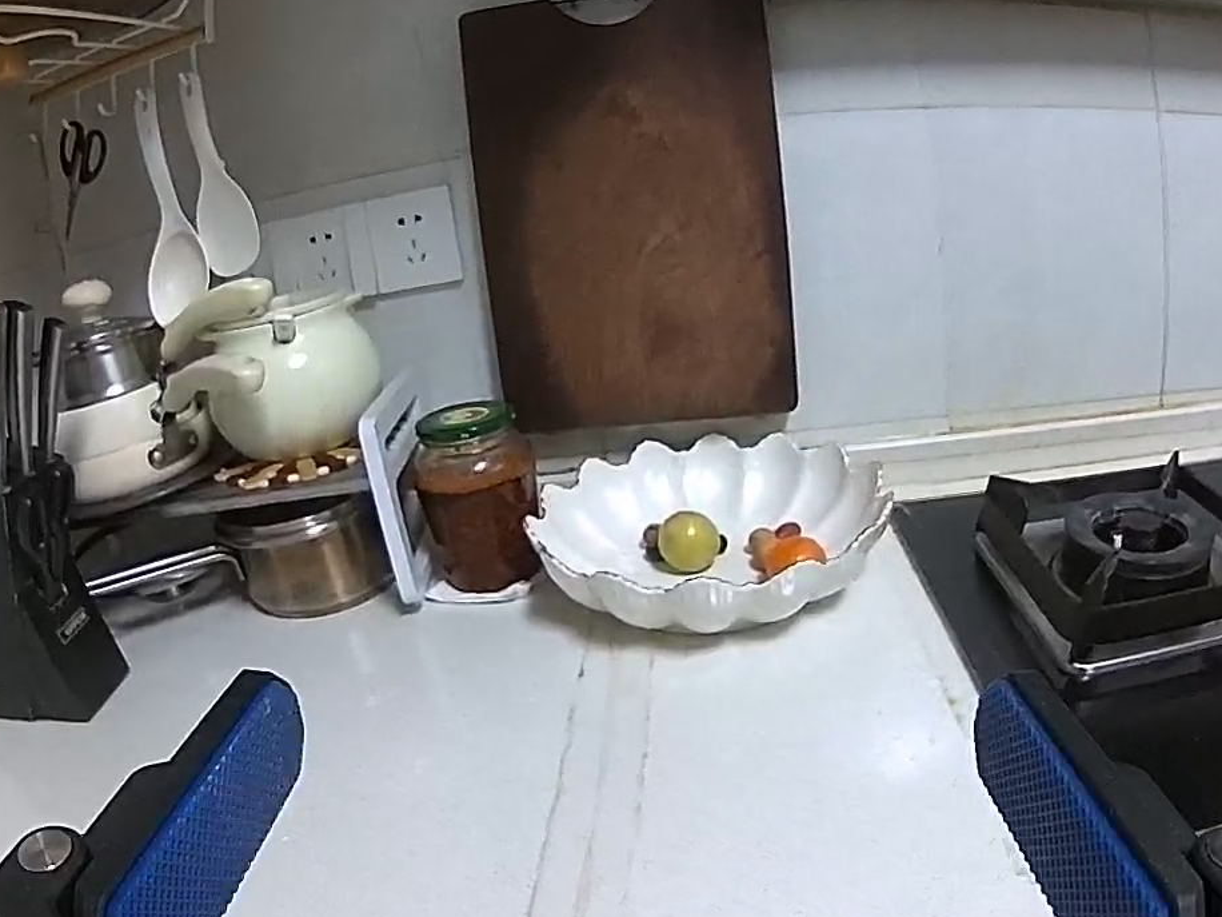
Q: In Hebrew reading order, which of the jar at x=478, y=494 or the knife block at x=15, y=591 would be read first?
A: The jar.
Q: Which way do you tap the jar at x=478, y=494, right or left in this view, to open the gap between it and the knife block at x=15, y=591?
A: Right.
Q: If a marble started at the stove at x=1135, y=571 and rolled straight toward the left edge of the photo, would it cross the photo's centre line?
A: Yes.
